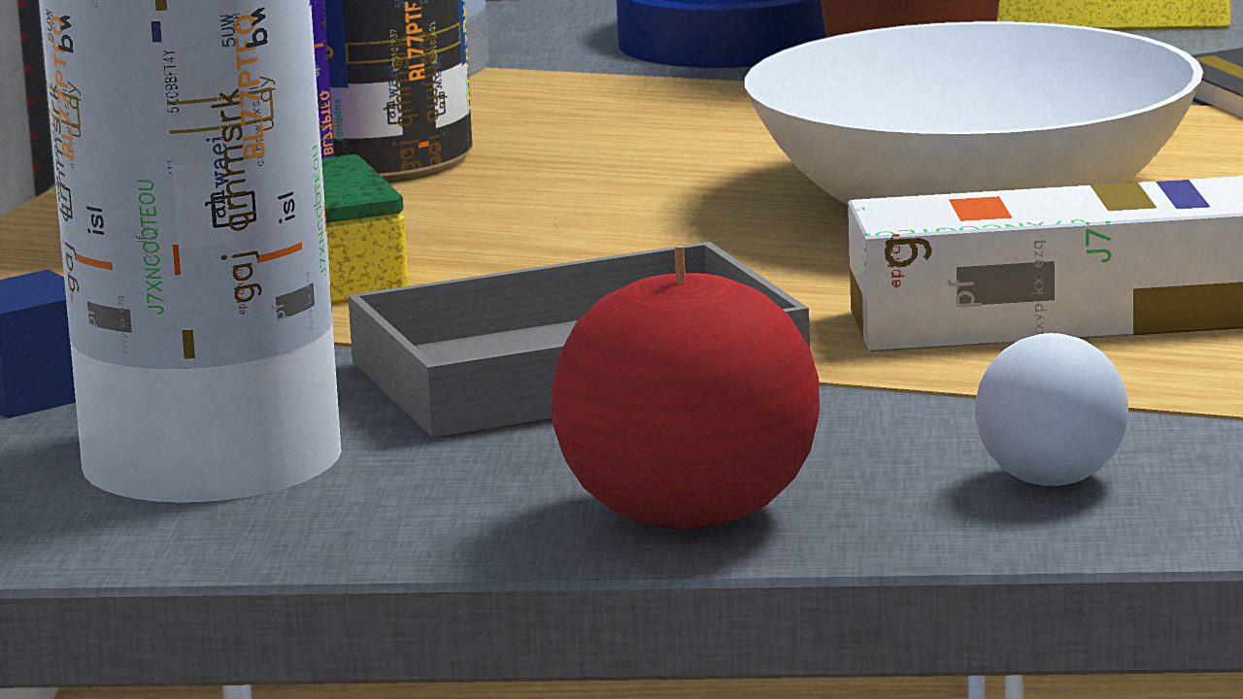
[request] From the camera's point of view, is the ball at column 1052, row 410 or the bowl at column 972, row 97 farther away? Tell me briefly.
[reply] The bowl is farther.
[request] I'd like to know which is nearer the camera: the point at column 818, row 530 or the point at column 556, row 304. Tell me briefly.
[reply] The point at column 818, row 530.
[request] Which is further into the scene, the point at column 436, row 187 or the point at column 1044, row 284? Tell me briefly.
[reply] My answer is the point at column 436, row 187.
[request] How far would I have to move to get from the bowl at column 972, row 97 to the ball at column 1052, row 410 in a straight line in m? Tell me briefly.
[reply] It's about 0.36 meters.
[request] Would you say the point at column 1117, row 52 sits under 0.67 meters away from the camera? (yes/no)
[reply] No.
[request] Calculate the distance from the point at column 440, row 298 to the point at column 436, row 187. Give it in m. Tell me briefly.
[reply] Somewhere around 0.19 meters.
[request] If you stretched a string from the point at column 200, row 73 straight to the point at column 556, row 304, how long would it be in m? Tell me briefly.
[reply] 0.20 meters
